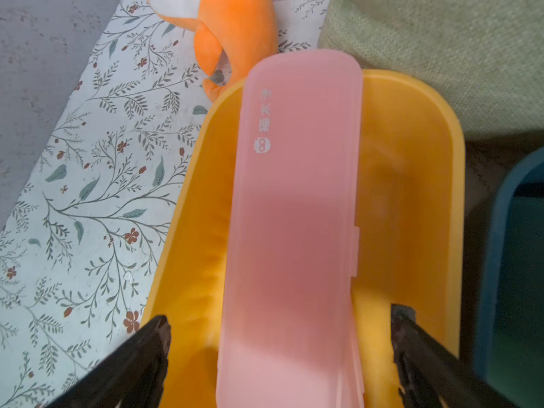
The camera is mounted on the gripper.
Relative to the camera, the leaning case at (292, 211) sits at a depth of 13.9 cm.
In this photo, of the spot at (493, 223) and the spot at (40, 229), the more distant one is the spot at (40, 229).
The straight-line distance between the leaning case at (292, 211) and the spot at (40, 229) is 32.2 cm.
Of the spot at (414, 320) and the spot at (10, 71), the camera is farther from the spot at (10, 71).
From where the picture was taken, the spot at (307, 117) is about 14.0 cm away.
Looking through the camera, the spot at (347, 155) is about 13.3 cm away.
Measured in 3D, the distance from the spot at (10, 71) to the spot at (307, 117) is 44.9 cm.
